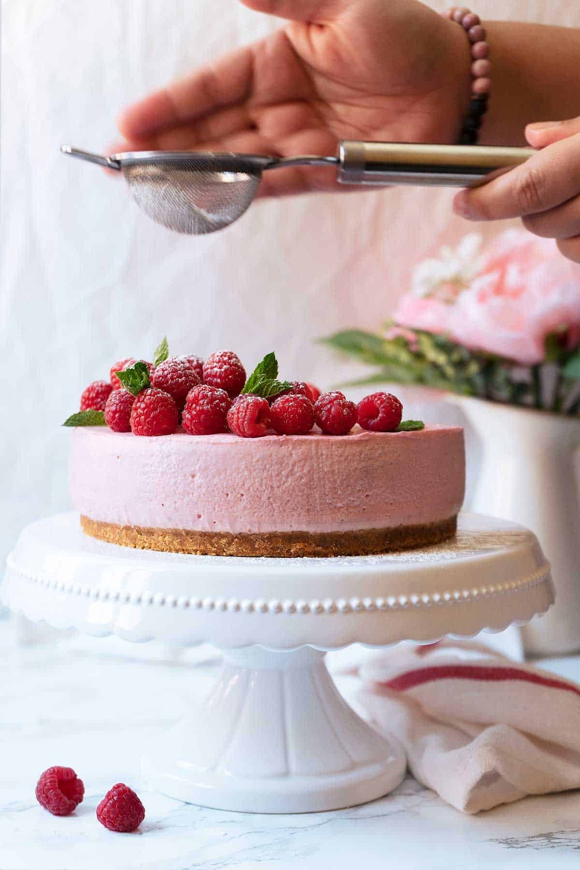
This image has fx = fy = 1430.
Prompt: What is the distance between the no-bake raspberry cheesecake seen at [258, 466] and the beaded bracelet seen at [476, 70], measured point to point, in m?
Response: Around 0.285 m.

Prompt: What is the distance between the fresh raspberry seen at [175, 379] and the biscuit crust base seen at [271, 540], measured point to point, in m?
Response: Around 0.089 m.

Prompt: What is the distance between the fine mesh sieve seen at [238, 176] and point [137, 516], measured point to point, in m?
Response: Around 0.182 m.

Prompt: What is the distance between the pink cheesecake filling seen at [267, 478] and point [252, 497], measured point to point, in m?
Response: Around 0.010 m.

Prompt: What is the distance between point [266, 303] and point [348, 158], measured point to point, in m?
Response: Around 0.306 m.

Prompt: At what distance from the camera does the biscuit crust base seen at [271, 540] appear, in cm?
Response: 61.3 cm from the camera.

